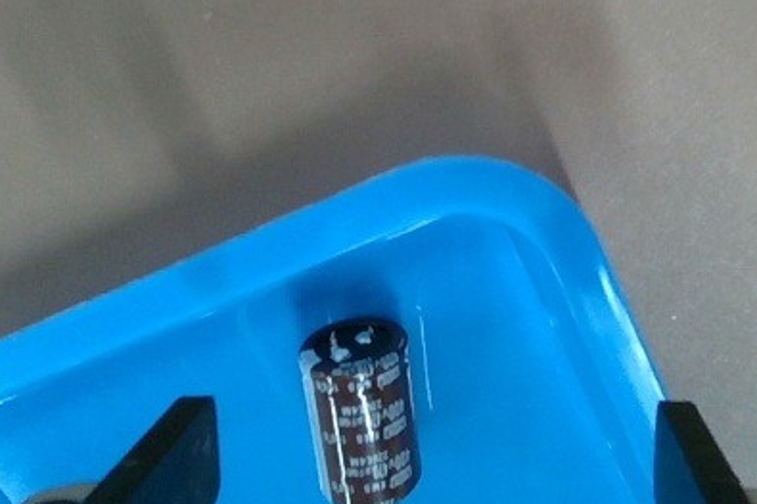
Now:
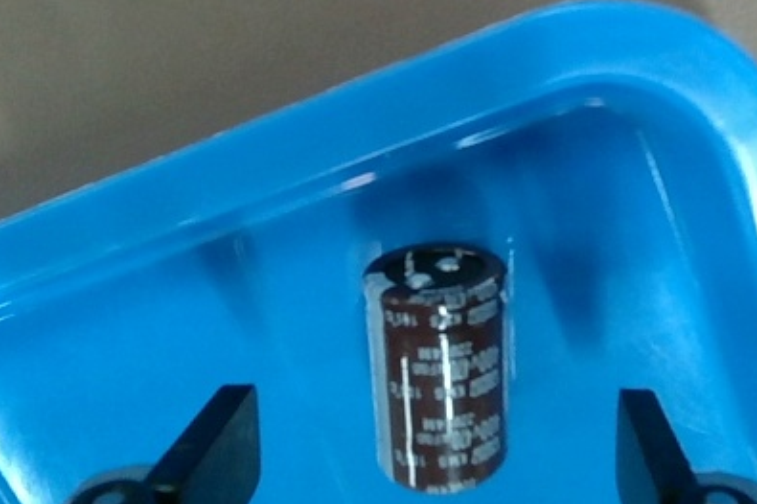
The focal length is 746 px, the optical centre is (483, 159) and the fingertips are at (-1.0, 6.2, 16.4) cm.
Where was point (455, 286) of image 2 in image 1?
[365, 359]
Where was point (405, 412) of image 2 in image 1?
[338, 453]
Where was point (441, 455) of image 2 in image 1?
[366, 483]
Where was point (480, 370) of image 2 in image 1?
[389, 419]
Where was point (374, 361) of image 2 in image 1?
[311, 417]
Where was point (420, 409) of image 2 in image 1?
[347, 451]
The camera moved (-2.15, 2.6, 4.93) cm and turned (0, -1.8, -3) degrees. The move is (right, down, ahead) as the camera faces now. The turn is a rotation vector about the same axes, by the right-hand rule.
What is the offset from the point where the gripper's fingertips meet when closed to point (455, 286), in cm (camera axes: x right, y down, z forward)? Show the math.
Same point in image 1: (365, 359)
Lens distortion: small
With the camera's turn undone = (365, 359) rotated by (0, 1.8, 3) degrees = (379, 352)
Shift in x = 379 − 455 = -76 px
Pixels from centre = 379 − 483 = -104 px
Depth = (focal length × move right − pixels from centre × move ahead) ÷ shift = (746 × (-2.15) − (-104) × 4.93) ÷ (-76) = (-1603.9 − (-512.72)) ÷ (-76) = -1091.18 ÷ (-76) = 14.4 cm
Right of the camera = (x − centre x) × depth ÷ focal length = (455 − 483) × 14.4 ÷ 746 = -0.5 cm
Down from the camera = (y − centre y) × depth ÷ focal length = (286 − 159) × 14.4 ÷ 746 = 2.5 cm
From the fingertips = (right, down, depth) − fingertips = (-0.5, 2.5, 14.4) − (-1.0, 6.2, 16.4) = (0.5, -3.7, -2.0) cm
If I closed now, would that point be between the fingertips? no
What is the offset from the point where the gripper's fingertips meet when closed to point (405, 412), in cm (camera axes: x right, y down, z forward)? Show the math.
Same point in image 1: (338, 453)
Lens distortion: small
With the camera's turn undone = (338, 453) rotated by (0, 1.8, 3) degrees = (347, 444)
Shift in x = 347 − 405 = -58 px
Pixels from centre = 347 − 483 = -136 px
Depth = (focal length × move right − pixels from centre × move ahead) ÷ shift = (746 × (-2.15) − (-136) × 4.93) ÷ (-58) = (-1603.9 − (-670.48)) ÷ (-58) = -933.42 ÷ (-58) = 16.1 cm
Right of the camera = (x − centre x) × depth ÷ focal length = (405 − 483) × 16.1 ÷ 746 = -1.7 cm
Down from the camera = (y − centre y) × depth ÷ focal length = (412 − 159) × 16.1 ÷ 746 = 5.5 cm
From the fingertips = (right, down, depth) − fingertips = (-1.7, 5.5, 16.1) − (-1.0, 6.2, 16.4) = (-0.7, -0.7, -0.3) cm
If I closed now, would that point be between the fingertips? yes
